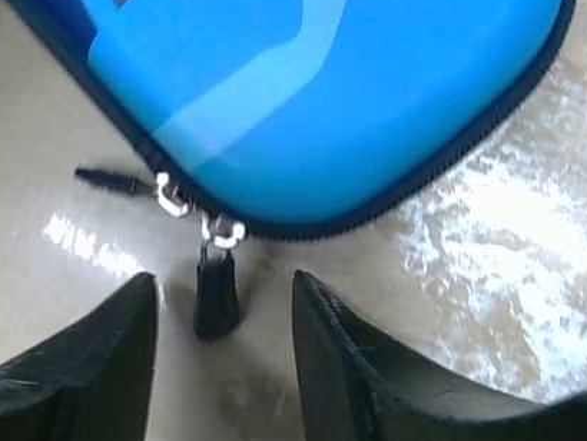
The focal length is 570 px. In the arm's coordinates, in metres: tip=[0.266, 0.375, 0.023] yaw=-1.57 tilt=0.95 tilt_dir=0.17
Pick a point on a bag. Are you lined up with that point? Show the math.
Bag: at (299, 36)
Spot straight below the gripper: (222, 285)
Gap right in the picture ≈ 0.024 m
Gap up in the picture ≈ 0.051 m
Picture right, in the arm's axes = (cos(yaw), sin(yaw)) = (cos(-1.57), sin(-1.57)) = (0.001, -1.000)
Picture up, in the arm's axes = (-sin(yaw), cos(yaw)) = (1.000, 0.001)
Move = gap right × picture right + gap up × picture up = 0.024 × (0.001, -1.000) + 0.051 × (1.000, 0.001) = (0.051, -0.024) m
Target = tip + move = (0.266, 0.375) + (0.051, -0.024) = (0.317, 0.351) m
Distance to move = √(0.051² + (-0.024)²) = 0.056 m
Lined up (within 0.02 m)? 0.056 ≥ 0.02, so no
